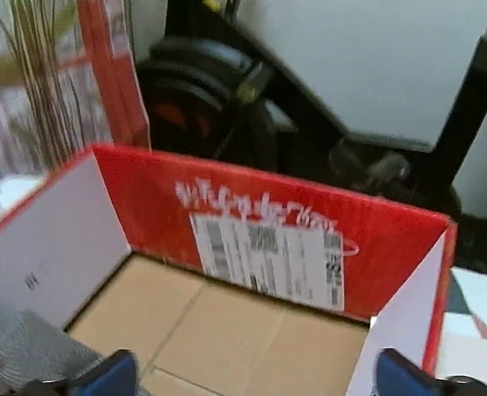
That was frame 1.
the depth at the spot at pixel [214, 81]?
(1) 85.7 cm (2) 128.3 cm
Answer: 1
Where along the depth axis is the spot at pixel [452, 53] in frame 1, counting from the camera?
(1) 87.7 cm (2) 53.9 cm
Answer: 1
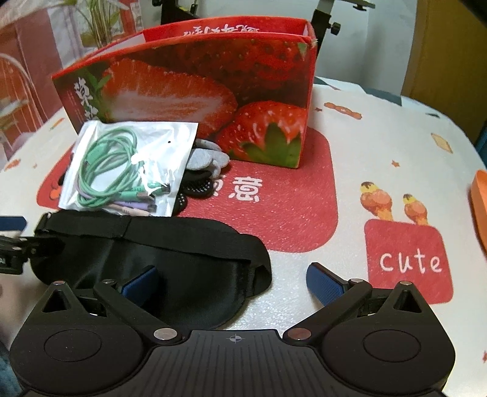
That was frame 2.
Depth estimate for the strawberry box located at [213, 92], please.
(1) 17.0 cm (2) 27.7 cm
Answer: 1
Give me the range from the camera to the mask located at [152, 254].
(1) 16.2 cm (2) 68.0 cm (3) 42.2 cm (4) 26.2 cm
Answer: 1
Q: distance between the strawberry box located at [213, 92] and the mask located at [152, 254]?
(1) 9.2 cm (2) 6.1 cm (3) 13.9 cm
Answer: 3
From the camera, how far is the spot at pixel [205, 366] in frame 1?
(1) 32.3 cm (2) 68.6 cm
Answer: 1
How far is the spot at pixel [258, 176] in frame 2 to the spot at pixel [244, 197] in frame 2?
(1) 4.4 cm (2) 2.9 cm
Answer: 2
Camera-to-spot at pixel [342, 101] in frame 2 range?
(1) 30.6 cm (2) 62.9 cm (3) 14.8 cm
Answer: 1
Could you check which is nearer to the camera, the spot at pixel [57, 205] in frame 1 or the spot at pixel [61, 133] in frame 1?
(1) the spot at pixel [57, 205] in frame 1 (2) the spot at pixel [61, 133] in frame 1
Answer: 1
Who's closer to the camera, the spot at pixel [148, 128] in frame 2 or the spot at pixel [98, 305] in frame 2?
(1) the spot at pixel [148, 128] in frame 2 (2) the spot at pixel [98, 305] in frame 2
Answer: 2
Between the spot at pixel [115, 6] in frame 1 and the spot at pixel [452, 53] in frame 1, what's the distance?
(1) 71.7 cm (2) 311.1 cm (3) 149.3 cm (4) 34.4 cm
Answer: 1
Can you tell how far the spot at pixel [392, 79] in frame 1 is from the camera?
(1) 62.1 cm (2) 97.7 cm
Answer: 2
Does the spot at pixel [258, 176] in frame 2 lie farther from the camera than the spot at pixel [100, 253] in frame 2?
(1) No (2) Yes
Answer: 2
